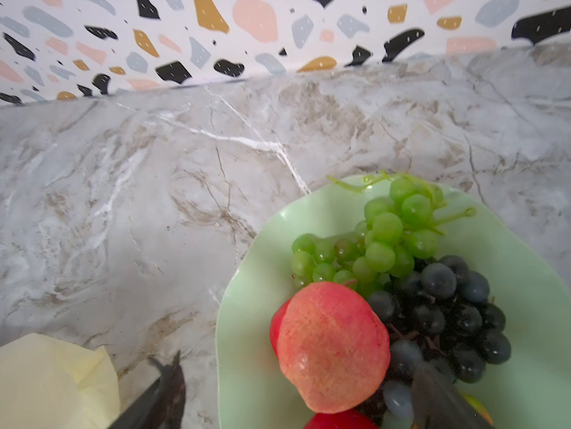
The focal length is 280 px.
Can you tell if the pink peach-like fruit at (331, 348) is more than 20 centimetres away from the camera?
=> No.
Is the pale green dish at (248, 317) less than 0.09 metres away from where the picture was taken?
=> No.
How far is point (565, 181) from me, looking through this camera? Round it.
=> 23 centimetres.
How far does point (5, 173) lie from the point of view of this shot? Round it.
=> 48 centimetres.
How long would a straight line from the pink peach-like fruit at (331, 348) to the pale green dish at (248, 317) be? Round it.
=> 10 centimetres.
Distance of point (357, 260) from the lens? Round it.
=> 19 centimetres.
